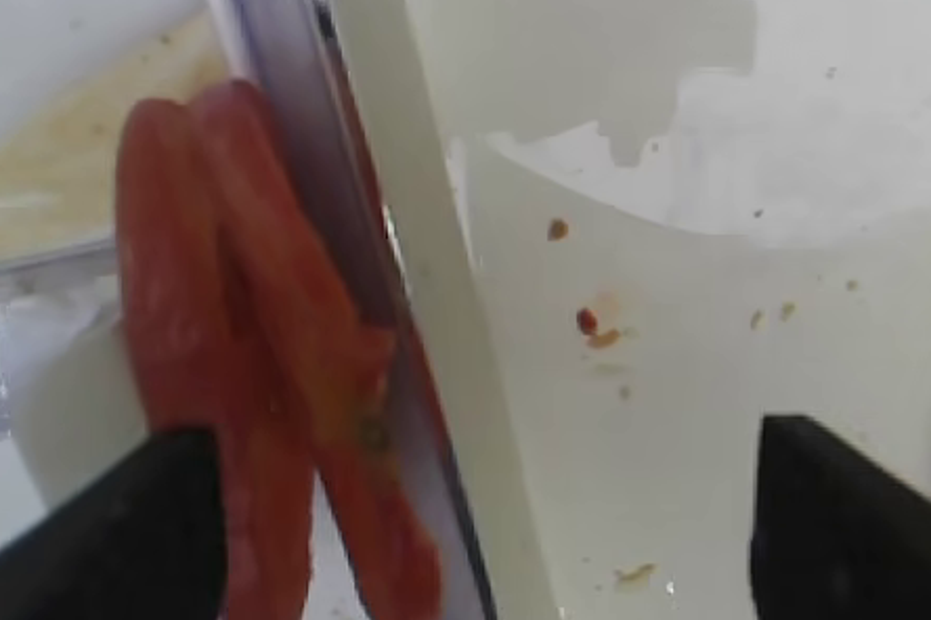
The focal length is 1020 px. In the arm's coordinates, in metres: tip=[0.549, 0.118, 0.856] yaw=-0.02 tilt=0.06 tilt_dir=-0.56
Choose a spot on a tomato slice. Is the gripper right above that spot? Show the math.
Tomato slice: at (202, 359)
Going straight down, the gripper lands at: (464, 254)
Gap right in the image ≈ -0.039 m
Gap up in the image ≈ 0.002 m
Image right, in the arm's axes = (cos(yaw), sin(yaw)) = (cos(-0.02), sin(-0.02)) = (1.000, -0.020)
Image up, in the arm's axes = (-sin(yaw), cos(yaw)) = (0.020, 1.000)
Move = gap right * image right + gap up * image up = -0.039 * (1.000, -0.020) + 0.002 * (0.020, 1.000) = (-0.039, 0.003) m
Goal = tip + move = (0.549, 0.118) + (-0.039, 0.003) = (0.510, 0.121) m
Length of the move = sqrt((-0.039)^2 + 0.003^2) = 0.039 m
Lined up (within 0.02 m)? 0.039 >= 0.02, so no
